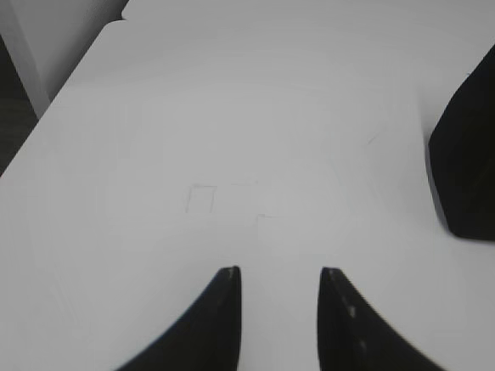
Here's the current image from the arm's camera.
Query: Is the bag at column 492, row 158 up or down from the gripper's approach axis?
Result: down
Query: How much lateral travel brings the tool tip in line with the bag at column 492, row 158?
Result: right: 0.179m
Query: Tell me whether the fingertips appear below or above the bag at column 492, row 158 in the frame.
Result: below
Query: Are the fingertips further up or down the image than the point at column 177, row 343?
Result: up
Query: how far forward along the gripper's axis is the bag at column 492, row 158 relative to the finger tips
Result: around 0.237m
